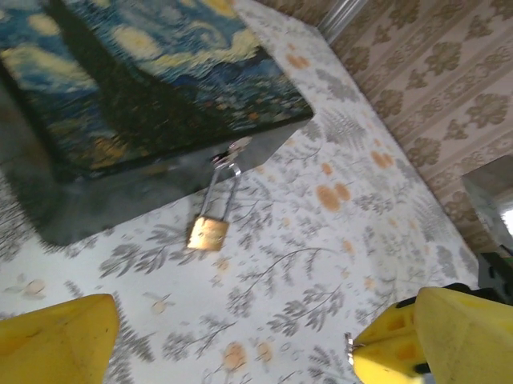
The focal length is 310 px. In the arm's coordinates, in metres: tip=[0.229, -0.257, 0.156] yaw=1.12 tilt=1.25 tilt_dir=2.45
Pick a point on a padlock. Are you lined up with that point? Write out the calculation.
Padlock: at (208, 232)
Going straight down, the gripper lands at: (128, 381)
Gap right in the image ≈ 0.028 m
Gap up in the image ≈ 0.103 m
Image right, in the arm's axes = (cos(yaw), sin(yaw)) = (cos(1.12), sin(1.12)) = (0.436, 0.900)
Image up, in the arm's axes = (-sin(yaw), cos(yaw)) = (-0.900, 0.436)
Move = gap right × image right + gap up × image up = 0.028 × (0.436, 0.900) + 0.103 × (-0.900, 0.436) = (-0.080, 0.070) m
Goal = tip + move = (0.229, -0.257) + (-0.080, 0.070) = (0.149, -0.187) m
Distance to move = √((-0.080)² + 0.070²) = 0.106 m
Lined up (within 0.02 m)? 0.106 ≥ 0.02, so no
